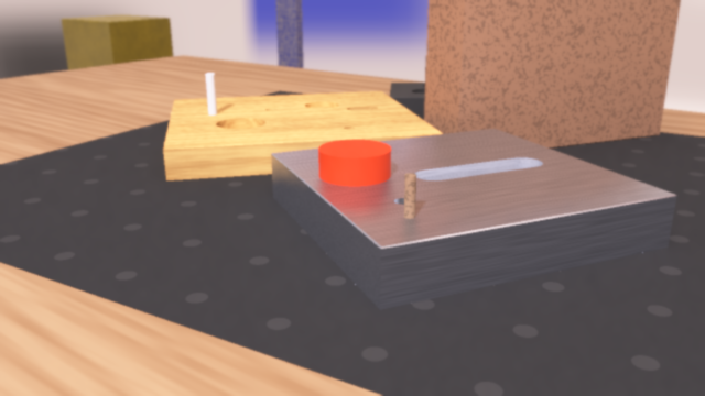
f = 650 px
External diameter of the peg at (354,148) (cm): 3.4
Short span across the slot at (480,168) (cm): 1.7
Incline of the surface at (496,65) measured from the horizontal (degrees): 90
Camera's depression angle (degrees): 20
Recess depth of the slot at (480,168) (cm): 0.3
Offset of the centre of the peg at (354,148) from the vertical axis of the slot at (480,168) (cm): 6.2
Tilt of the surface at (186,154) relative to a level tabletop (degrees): 90
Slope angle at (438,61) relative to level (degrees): 90
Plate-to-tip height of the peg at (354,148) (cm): 1.3
